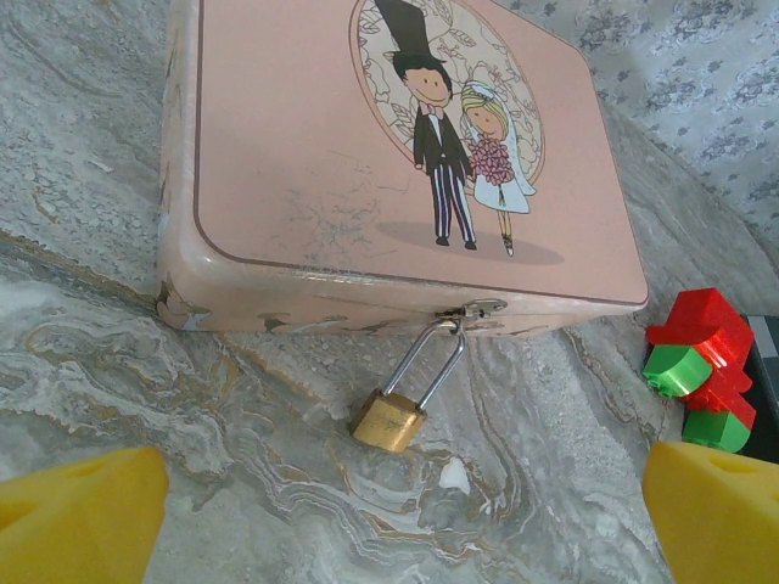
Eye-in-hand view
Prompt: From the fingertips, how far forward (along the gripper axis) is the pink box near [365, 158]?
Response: approx. 116mm

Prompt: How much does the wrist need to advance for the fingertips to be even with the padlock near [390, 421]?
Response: approx. 110mm

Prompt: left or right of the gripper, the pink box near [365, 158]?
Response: left

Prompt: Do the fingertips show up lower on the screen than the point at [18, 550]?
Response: no

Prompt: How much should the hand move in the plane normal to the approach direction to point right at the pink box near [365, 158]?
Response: 14mm left and 39mm up

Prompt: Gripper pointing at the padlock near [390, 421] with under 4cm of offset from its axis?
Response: no

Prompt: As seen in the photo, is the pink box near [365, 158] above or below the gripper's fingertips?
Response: above

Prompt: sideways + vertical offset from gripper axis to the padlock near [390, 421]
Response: 5mm left and 81mm down

